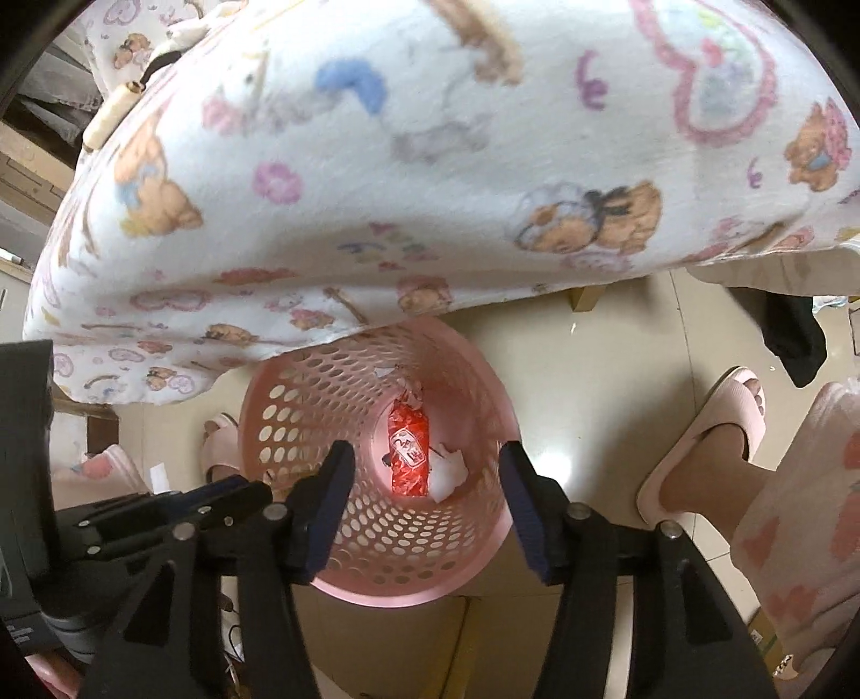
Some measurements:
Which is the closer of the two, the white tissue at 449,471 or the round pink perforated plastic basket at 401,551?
the round pink perforated plastic basket
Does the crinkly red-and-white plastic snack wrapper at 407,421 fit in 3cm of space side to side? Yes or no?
no
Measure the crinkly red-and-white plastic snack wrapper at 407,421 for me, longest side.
14.1cm
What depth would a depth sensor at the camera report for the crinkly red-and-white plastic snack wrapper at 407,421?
41.9cm
